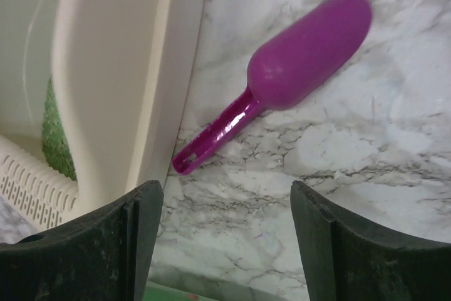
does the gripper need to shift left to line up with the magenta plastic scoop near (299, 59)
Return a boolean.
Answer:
false
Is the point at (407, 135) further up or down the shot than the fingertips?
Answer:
up
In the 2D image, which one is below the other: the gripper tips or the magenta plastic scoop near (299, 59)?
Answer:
the gripper tips
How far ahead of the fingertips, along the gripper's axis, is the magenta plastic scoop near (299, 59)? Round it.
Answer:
about 12 centimeters
